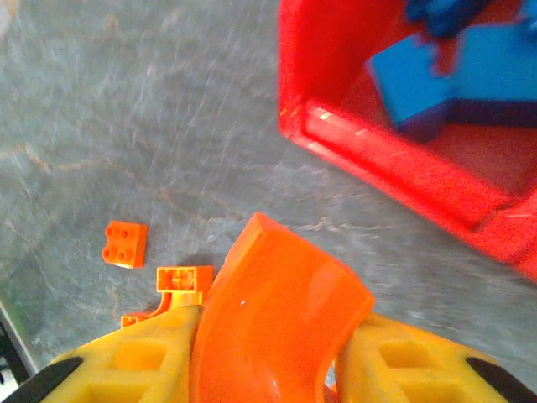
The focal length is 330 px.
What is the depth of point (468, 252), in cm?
15.7
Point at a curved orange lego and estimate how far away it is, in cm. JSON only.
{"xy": [286, 306], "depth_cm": 7.4}
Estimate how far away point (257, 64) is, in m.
0.224
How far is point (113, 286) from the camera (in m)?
0.254
